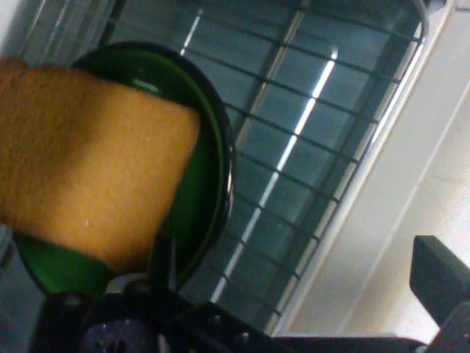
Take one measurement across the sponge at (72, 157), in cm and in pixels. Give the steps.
Real size ~ 9.9 cm
Edges: (41, 238), (103, 80)
Size in pixels = sqrt((103 - 41)**2 + (238 - 80)**2) = 170 px
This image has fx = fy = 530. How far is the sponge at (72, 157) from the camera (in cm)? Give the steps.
Distance = focal length * real size / size in pixels = 530 * 9.9 / 170 = 30.9 cm
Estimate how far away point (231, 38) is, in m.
0.381
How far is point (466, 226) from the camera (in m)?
0.287
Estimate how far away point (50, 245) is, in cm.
31.9
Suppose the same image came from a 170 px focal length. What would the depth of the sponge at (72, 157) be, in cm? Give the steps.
Distance = focal length * real size / size in pixels = 170 * 9.9 / 170 = 9.9 cm
